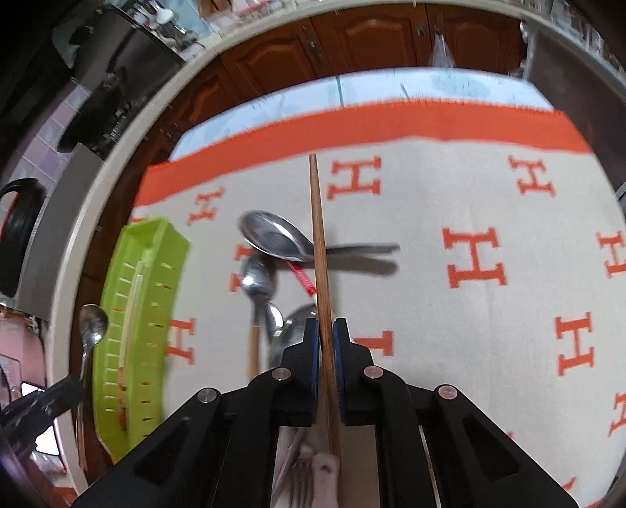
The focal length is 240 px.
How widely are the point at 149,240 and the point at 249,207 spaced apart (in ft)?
0.514

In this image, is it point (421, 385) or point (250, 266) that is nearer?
point (421, 385)

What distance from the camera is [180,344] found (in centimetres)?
19.7

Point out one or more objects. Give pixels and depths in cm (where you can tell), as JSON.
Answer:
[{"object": "cream cloth", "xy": [430, 203], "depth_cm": 16.8}, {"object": "straight brown wooden chopstick", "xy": [317, 219]}]

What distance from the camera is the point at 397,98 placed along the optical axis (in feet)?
0.757

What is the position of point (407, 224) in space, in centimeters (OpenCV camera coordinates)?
(6.1, -3.3, 16.9)

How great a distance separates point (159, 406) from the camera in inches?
7.03

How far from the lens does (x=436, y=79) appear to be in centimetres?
22.9

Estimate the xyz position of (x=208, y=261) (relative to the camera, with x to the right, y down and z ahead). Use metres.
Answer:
(-0.113, -0.007, 0.218)

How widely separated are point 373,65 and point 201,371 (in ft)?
3.056

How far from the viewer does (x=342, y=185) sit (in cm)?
19.8

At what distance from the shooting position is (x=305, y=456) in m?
0.131

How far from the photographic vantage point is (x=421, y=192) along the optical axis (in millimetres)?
174

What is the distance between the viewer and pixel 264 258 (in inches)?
7.54

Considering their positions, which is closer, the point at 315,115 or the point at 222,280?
the point at 222,280

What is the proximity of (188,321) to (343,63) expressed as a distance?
0.874 metres

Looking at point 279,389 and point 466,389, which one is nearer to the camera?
point 279,389

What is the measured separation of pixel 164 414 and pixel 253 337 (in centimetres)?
15.3
